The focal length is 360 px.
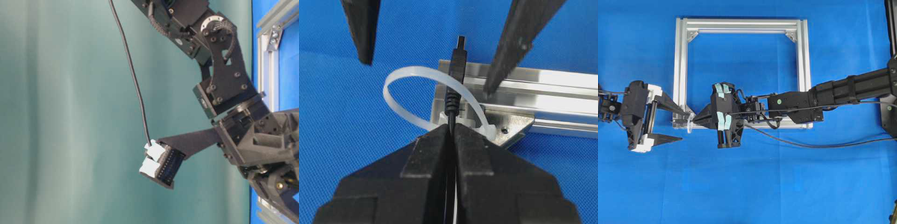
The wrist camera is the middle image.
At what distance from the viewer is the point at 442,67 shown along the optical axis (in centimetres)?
21.0

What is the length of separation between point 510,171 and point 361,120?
0.145 metres

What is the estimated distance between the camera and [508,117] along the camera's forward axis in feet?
0.644

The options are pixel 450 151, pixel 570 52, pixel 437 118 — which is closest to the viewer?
pixel 450 151

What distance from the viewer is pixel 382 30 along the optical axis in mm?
256

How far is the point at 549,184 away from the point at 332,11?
0.750 feet

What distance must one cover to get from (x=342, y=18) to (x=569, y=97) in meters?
0.169

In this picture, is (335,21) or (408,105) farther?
(335,21)

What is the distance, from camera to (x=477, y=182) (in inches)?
3.48

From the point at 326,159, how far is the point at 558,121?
0.136 meters

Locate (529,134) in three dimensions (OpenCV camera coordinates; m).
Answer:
(0.050, 0.014, 0.217)

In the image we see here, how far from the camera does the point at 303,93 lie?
0.751 feet

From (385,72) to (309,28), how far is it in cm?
6.8

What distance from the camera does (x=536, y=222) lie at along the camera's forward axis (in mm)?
76

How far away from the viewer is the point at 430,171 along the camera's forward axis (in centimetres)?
10.2

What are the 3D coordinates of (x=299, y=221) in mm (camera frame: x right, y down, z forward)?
(-79, 59, 190)

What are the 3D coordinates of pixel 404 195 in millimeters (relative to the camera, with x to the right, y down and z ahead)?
(-10, 19, 83)

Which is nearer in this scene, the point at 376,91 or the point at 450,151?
the point at 450,151

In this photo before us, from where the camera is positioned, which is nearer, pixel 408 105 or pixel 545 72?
pixel 545 72

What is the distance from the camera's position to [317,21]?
25.9 cm

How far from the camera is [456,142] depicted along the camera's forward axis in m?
0.123

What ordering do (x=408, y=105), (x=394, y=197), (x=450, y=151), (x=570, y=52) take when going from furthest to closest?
1. (x=570, y=52)
2. (x=408, y=105)
3. (x=450, y=151)
4. (x=394, y=197)

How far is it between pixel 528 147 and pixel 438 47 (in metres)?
0.094
